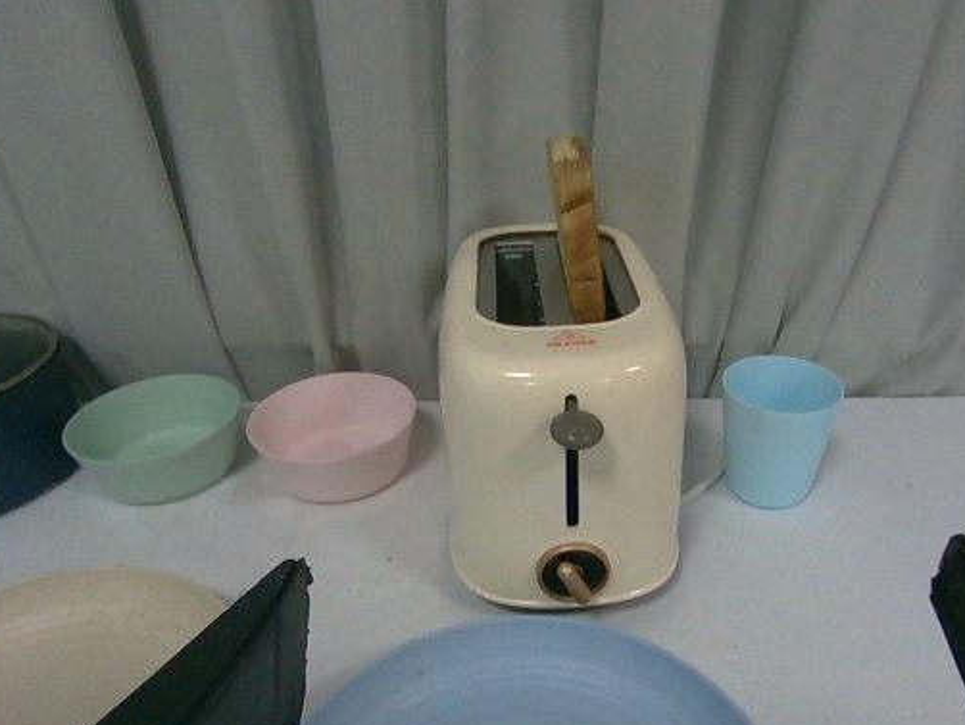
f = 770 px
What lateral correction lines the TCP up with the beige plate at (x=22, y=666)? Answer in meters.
left: 0.276
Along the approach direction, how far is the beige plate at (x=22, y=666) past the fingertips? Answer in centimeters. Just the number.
19.6
